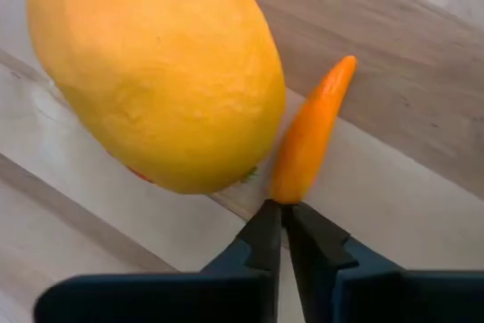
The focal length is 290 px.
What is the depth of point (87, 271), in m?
0.137
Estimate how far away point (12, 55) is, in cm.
12.3
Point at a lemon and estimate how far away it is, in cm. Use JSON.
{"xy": [157, 85], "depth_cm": 6.1}
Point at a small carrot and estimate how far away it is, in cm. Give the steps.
Location: (308, 133)
Edge pixels: (283, 203), (332, 68)
Span in pixels = √((332 - 283)² + (203 - 68)²) = 144 px
Real span ≈ 4.8 cm
Distance = focal length × real span / span in pixels = 290 × 4.8 / 144 = 9.7 cm
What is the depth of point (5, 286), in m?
0.150
